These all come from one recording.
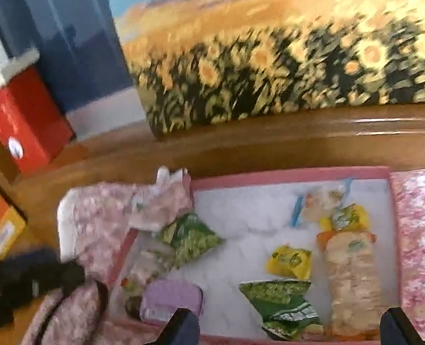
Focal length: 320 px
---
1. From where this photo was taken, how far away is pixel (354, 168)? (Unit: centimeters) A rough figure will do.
28 centimetres
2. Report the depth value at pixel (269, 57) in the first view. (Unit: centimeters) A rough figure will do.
31 centimetres
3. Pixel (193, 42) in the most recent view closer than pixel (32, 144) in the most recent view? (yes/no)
yes
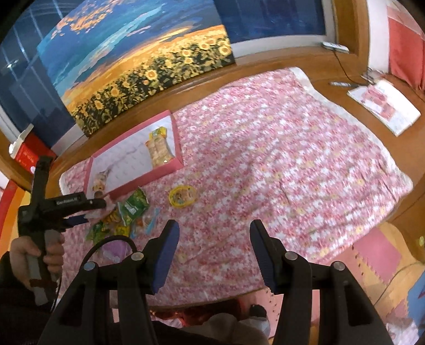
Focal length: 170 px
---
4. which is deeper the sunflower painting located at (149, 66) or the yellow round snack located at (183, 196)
the sunflower painting
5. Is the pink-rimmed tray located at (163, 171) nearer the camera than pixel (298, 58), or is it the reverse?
the pink-rimmed tray located at (163, 171)
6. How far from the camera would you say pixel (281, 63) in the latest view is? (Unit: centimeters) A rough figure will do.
37 centimetres
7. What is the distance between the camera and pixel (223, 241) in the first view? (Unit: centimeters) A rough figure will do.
32 centimetres
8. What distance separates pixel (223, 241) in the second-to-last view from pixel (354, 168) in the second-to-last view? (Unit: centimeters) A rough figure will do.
15 centimetres
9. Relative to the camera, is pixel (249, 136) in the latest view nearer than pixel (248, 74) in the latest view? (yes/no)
yes
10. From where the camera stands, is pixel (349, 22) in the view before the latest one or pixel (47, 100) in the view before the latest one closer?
pixel (349, 22) in the view before the latest one
